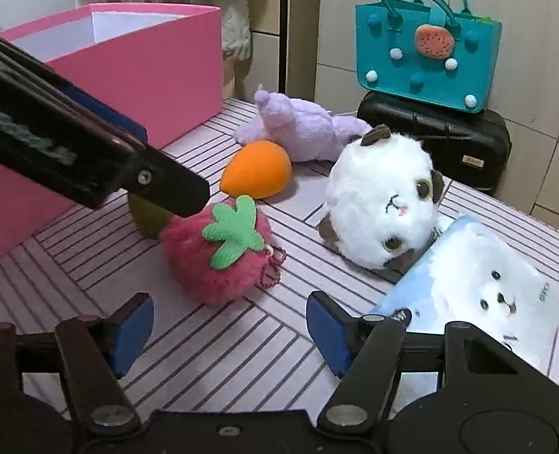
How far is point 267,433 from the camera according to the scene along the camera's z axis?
0.054 meters

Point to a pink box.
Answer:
(107, 99)

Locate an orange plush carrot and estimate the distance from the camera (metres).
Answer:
(259, 168), 0.260 metres

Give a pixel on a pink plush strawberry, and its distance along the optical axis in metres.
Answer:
(221, 250), 0.189 metres

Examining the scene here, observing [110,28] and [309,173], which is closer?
[309,173]

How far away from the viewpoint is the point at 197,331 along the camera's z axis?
191 mm

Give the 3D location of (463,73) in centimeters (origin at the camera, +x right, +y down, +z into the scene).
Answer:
(39.1, -31.0, 71.6)

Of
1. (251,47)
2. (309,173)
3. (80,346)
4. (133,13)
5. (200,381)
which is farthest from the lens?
(251,47)

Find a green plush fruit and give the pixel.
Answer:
(149, 216)

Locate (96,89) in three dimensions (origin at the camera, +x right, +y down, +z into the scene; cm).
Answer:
(-12.4, -9.5, 24.0)

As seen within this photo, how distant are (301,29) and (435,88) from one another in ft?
1.784

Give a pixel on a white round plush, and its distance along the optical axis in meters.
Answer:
(386, 203), 0.197 meters

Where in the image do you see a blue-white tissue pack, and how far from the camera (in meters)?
(479, 282), 0.192 meters

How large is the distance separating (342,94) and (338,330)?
1.061 m

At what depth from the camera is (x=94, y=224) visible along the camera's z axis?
9.77 inches

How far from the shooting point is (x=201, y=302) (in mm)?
206

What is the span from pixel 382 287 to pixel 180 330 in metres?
0.115

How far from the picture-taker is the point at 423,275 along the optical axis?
186mm

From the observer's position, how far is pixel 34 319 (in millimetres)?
182

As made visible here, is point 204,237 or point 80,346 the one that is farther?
point 204,237

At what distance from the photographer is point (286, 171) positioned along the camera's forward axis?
10.58 inches

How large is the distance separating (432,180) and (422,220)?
23 mm

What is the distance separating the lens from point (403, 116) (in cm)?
79.1
